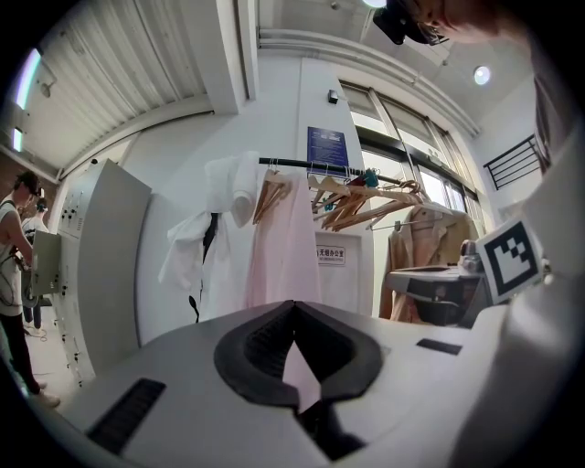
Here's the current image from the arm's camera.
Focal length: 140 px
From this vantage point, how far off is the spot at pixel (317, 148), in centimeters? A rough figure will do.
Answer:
I'd estimate 88 centimeters.
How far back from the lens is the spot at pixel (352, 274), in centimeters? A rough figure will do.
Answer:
That's 75 centimeters.
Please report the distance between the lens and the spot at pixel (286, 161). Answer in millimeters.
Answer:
The camera is 489 millimeters from the spot at pixel (286, 161).
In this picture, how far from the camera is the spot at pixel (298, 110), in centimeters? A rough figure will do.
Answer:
Looks like 101 centimeters.
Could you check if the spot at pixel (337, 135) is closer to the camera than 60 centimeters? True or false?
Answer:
False.
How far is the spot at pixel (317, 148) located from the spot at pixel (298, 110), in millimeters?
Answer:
Roughly 553 millimeters.
